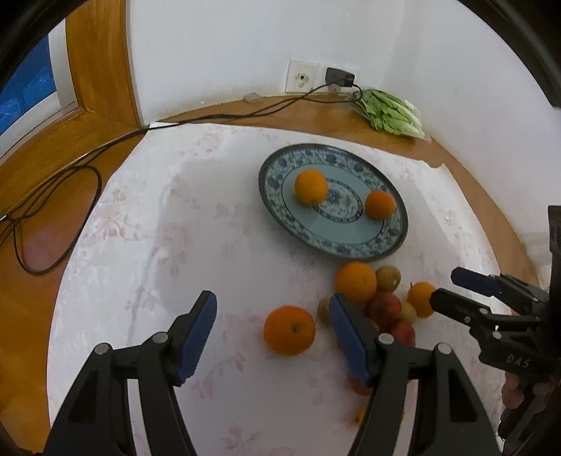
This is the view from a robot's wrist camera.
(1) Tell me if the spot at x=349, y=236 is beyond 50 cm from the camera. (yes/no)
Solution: No.
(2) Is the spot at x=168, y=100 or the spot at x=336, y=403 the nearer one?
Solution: The spot at x=336, y=403.
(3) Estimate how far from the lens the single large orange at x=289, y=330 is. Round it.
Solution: 13 cm.
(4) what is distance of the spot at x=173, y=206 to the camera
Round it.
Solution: 20 cm.
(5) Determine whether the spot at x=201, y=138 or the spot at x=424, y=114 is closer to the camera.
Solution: The spot at x=201, y=138.
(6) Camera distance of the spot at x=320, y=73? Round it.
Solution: 42 cm.
